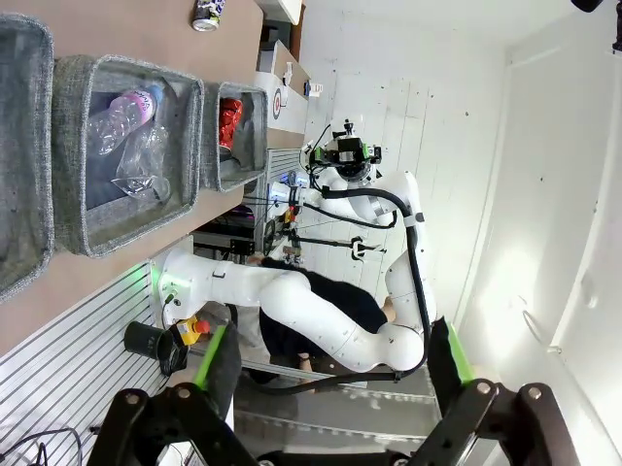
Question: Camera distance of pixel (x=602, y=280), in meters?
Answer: About 1.625 meters from the camera.

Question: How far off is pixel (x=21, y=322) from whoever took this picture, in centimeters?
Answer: Close to 29.6 centimeters.

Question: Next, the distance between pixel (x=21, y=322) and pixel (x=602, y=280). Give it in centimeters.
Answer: Roughly 247.4 centimeters.

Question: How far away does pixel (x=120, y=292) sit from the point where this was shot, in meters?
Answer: Roughly 0.716 meters.

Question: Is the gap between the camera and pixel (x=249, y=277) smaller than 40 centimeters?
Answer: no

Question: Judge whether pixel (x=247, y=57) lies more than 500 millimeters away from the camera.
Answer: yes

